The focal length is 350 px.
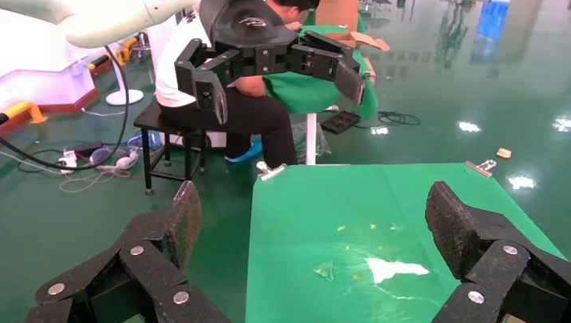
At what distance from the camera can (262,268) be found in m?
0.838

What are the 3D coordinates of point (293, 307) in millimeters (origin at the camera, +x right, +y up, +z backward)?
(16, -313, -742)

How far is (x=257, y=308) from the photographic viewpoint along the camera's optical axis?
2.431 ft

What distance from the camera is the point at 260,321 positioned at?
71.3 centimetres

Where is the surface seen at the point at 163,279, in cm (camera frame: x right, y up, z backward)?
(-3.0, -2.9, -8.7)

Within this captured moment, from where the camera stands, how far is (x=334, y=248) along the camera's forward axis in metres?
0.890

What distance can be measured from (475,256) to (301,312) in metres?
0.685

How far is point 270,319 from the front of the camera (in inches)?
28.27

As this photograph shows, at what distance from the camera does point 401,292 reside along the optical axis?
2.526ft

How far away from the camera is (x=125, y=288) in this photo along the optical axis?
0.306ft

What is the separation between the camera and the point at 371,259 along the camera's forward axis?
856mm

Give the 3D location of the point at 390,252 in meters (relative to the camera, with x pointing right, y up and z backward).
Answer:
(0.265, -0.229, -0.876)

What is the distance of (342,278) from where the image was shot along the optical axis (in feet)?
2.643
